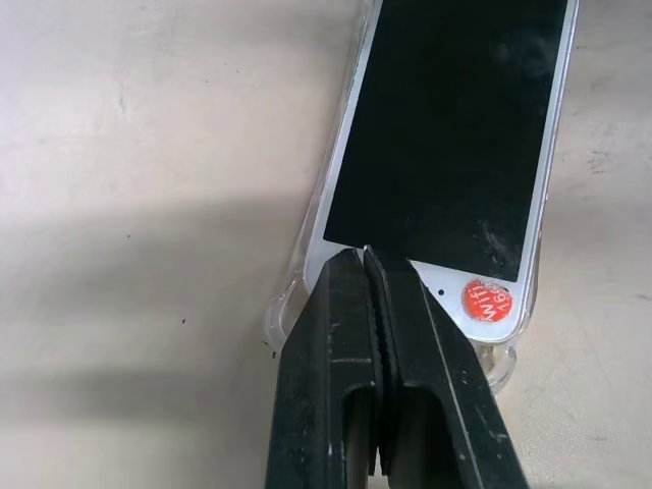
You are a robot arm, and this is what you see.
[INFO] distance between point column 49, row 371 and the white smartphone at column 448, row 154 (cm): 12
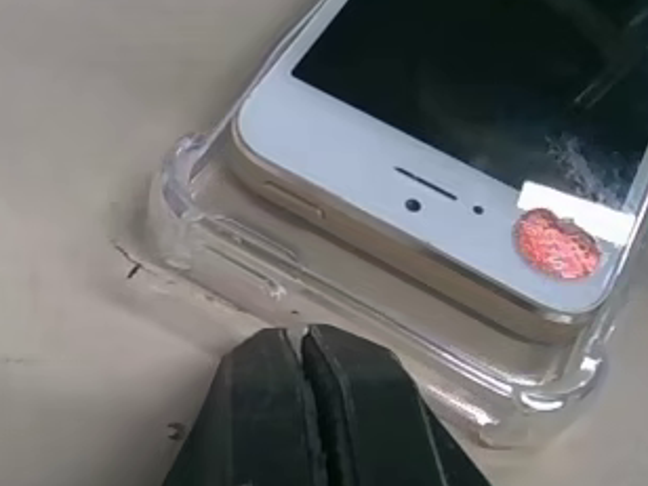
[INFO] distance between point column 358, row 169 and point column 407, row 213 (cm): 1
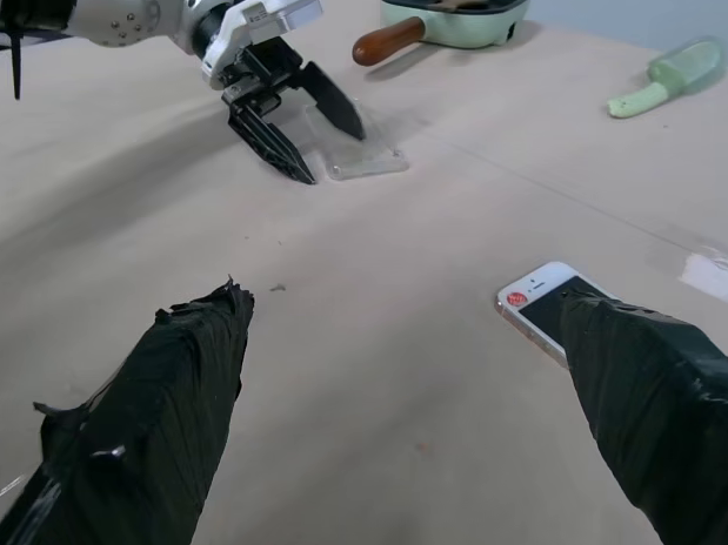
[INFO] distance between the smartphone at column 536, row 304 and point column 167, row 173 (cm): 27
